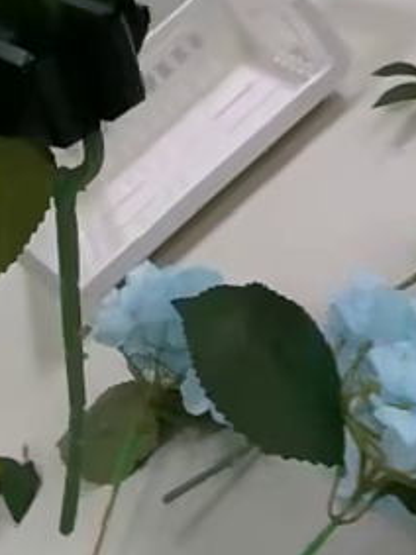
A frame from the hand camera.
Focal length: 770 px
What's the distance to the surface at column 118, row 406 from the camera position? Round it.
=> 25 in
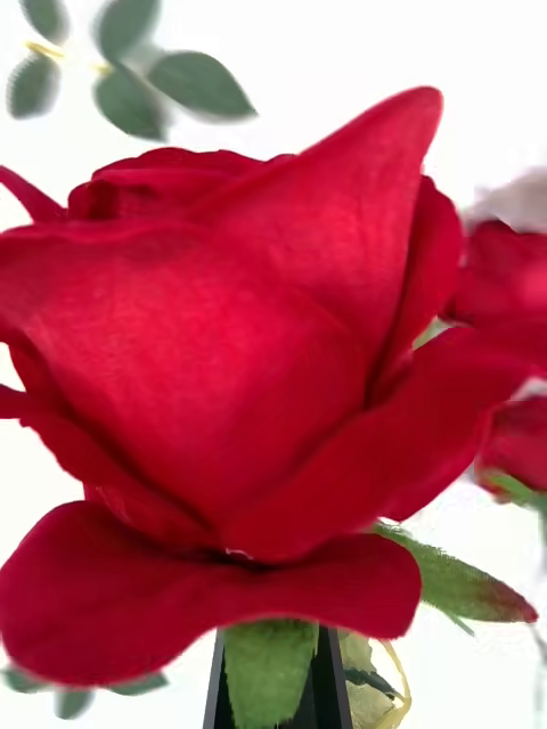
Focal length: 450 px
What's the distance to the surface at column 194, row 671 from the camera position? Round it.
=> 14 in
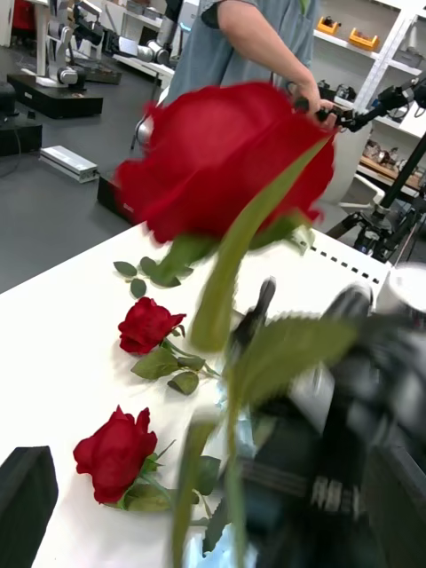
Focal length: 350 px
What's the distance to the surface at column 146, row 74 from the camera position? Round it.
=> 247 in
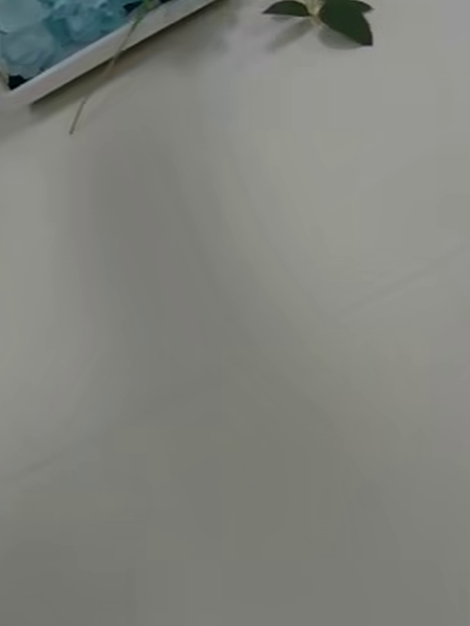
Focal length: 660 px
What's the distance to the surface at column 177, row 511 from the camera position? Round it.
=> 18 in
